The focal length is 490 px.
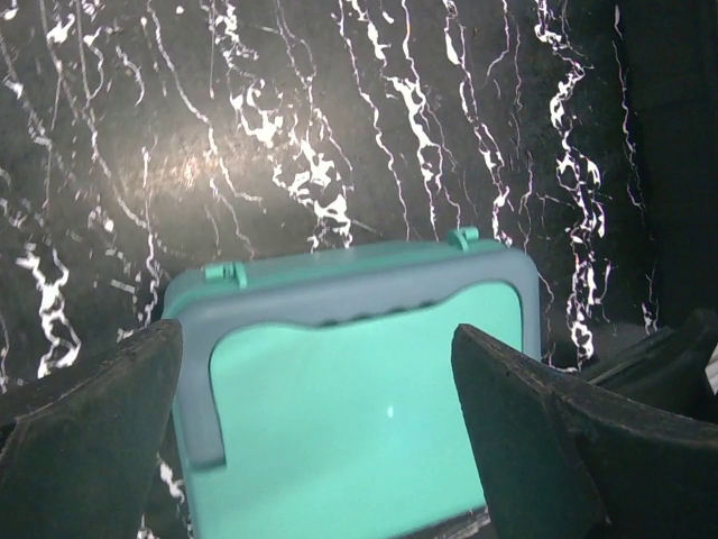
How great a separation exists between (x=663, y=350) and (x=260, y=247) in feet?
0.96

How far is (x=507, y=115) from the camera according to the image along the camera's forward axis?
0.46 metres

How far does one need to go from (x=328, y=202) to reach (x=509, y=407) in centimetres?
30.7

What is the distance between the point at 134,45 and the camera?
0.33 metres

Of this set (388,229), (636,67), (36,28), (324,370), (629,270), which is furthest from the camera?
(629,270)

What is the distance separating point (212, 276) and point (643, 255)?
0.48 m

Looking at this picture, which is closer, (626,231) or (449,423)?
(449,423)

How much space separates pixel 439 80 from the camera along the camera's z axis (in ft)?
1.40

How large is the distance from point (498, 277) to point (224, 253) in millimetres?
202

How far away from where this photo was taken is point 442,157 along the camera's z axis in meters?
0.43

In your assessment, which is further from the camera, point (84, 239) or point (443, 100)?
point (443, 100)

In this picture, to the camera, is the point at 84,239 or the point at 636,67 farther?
the point at 636,67

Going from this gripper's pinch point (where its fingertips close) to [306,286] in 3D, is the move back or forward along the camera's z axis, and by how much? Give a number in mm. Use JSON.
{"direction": "forward", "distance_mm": 87}

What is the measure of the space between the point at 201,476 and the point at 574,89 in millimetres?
472

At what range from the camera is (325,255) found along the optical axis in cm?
33.8

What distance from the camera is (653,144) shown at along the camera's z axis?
50.7 cm

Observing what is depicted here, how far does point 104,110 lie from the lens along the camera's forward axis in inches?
12.79

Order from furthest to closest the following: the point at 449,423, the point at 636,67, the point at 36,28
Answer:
the point at 636,67, the point at 36,28, the point at 449,423

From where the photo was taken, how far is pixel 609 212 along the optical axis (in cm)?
51.7

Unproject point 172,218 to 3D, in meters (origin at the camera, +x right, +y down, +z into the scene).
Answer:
(-0.138, -0.038, 0.349)

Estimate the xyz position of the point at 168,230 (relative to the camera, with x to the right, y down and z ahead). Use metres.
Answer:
(-0.141, -0.029, 0.348)

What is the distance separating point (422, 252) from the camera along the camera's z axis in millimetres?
282

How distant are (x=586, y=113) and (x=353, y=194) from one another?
26.1 cm

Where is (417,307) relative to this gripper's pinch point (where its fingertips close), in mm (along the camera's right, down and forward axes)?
(44, 1, 110)

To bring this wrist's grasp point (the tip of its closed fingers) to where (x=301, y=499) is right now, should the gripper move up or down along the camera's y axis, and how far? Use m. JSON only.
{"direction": "down", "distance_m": 0.097}

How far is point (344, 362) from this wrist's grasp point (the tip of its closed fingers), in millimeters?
99

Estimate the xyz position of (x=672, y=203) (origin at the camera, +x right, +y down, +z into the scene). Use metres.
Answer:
(0.313, -0.066, 0.507)
